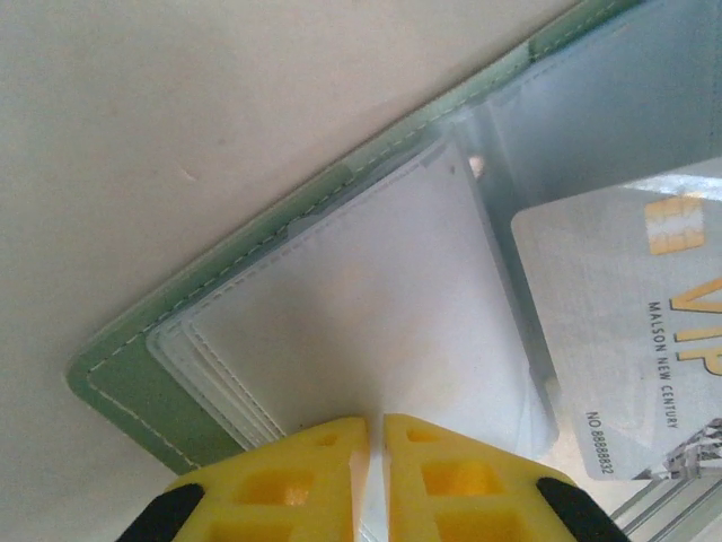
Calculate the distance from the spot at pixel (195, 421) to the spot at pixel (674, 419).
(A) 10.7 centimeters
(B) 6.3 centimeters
(A)
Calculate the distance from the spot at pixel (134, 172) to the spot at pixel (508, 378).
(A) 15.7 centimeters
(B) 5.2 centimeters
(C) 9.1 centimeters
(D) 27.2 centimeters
(C)
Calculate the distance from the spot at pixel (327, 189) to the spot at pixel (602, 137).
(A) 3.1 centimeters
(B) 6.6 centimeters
(B)
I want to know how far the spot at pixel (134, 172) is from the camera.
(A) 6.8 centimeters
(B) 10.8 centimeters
(A)
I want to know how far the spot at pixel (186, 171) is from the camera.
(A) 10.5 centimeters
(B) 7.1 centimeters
(B)
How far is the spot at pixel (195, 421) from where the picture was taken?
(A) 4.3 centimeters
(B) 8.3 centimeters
(B)
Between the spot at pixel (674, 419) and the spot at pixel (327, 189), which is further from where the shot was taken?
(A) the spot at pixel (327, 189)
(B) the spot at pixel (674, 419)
(B)
